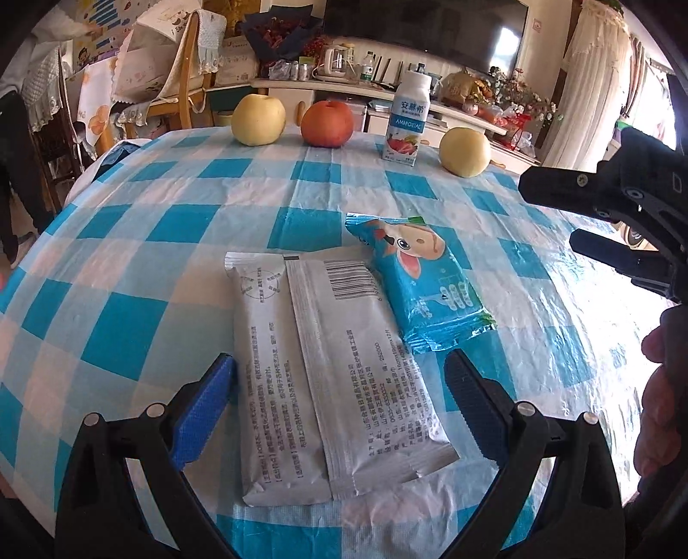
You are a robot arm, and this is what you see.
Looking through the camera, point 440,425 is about 108 millimetres away.
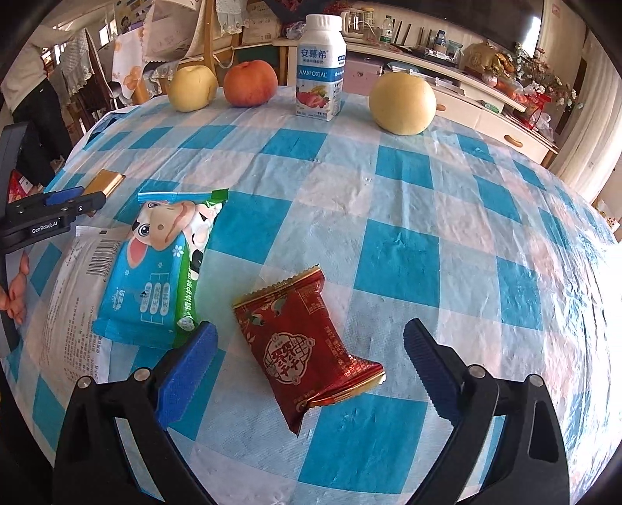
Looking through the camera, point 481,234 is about 165 millimetres away.
